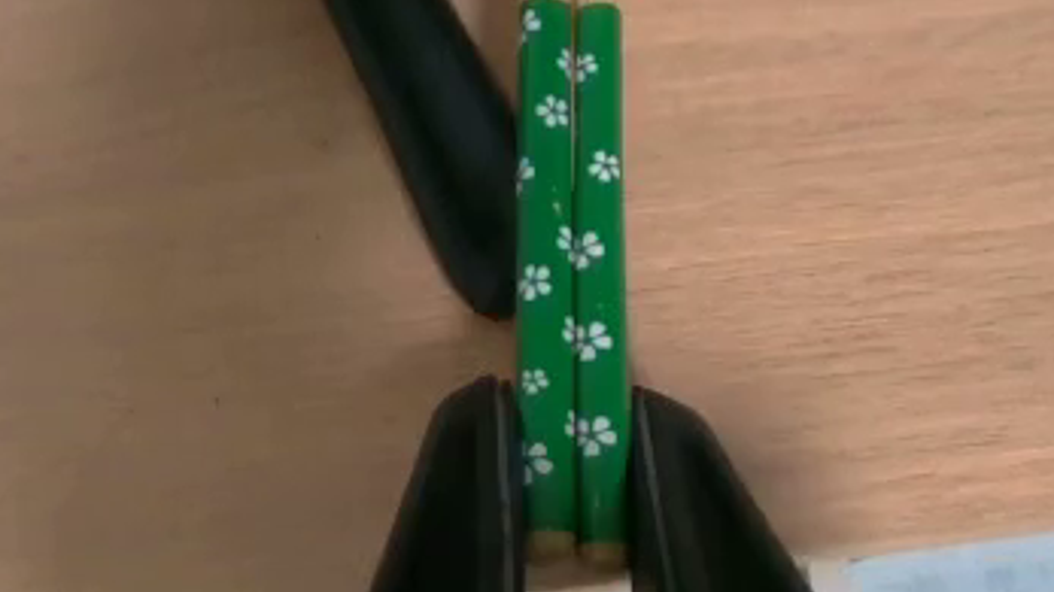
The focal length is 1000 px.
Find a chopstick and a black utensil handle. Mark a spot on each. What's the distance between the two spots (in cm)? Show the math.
Chopstick: at (596, 335), depth ≈ 11.8 cm
Black utensil handle: at (432, 92), depth ≈ 13.0 cm
Gap across the image ≈ 3.9 cm
Depth gap = 13.0 - 11.8 = 1.2 cm
Straight-line distance = sqrt(gap across the image^2 + depth gap^2) = sqrt(3.9^2 + 1.2^2) = 4.1 cm
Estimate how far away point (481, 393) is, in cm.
11.4
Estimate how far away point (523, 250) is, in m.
0.122
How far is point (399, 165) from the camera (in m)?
0.134
